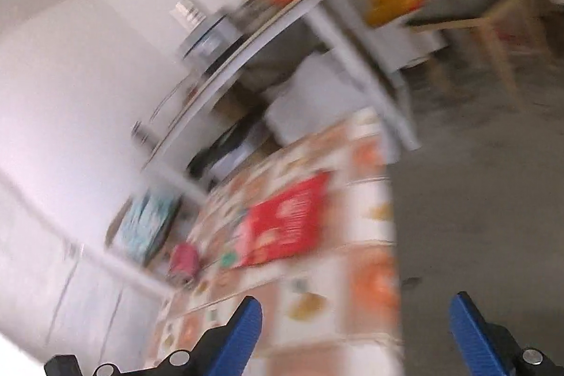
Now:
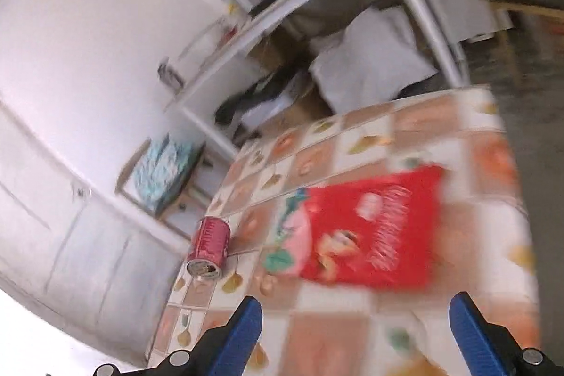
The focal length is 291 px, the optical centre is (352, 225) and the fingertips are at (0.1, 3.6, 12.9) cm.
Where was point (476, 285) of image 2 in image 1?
[343, 239]
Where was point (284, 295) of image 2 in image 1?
[233, 282]
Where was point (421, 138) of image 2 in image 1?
[324, 153]
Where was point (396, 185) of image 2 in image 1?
[305, 189]
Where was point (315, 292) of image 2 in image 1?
[252, 273]
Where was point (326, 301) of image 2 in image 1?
[258, 276]
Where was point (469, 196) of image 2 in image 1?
[347, 183]
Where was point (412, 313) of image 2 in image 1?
[306, 266]
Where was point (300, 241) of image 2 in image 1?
[244, 243]
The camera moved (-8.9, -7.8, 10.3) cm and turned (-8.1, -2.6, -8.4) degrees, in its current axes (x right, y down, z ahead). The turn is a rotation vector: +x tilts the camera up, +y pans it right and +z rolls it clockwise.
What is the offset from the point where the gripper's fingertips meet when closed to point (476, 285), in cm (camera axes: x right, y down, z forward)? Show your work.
Match in image 1: (343, 239)
Lens distortion: too large to triangulate
Depth ≈ 20.6 cm
Right of the camera ≈ 9.5 cm
Down from the camera ≈ 4.6 cm
From the fingertips = (right, down, depth) - fingertips = (9.5, 4.6, 20.6) - (0.1, 3.6, 12.9) = (9.4, 1.0, 7.7) cm
Would closing now pinch that exact spot? no
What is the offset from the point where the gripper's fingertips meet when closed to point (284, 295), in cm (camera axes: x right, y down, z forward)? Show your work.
Match in image 1: (233, 282)
Lens distortion: small
Without the rotation = (233, 282) rotated by (8.1, 2.6, 8.4) degrees = (246, 223)
Parallax in y = 223 - 295 = -72 px
Pixels from centre = 223 - 225 = -2 px
Depth = (focal length * move down - pixels from centre * move ahead) / parallax = (291 * (-7.8) - (-2) * 10.3) / (-72) = (-2269.8 - (-20.6)) / (-72) = -2249.2 / (-72) = 31.2 cm
Right of the camera ≈ -7.6 cm
Down from the camera ≈ 7.8 cm
From the fingertips = (right, down, depth) - fingertips = (-7.6, 7.8, 31.2) - (0.1, 3.6, 12.9) = (-7.7, 4.2, 18.3) cm
Would closing now pinch that exact spot? no
